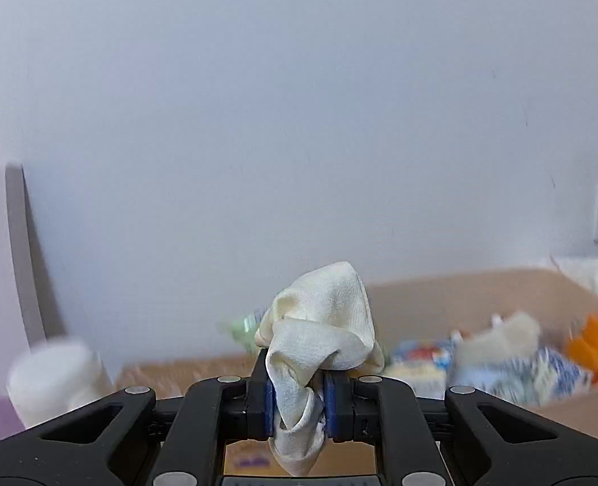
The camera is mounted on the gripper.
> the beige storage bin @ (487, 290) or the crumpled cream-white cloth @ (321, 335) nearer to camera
The crumpled cream-white cloth, by the look of it.
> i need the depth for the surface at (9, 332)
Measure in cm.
Maybe 45.4 centimetres.
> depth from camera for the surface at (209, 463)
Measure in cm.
Close to 6.5 centimetres.
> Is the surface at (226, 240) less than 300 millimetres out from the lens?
No.
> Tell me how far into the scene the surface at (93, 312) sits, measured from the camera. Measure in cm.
Estimated at 54.3 centimetres.
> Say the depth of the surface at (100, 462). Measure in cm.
Somewhere near 6.1 centimetres.
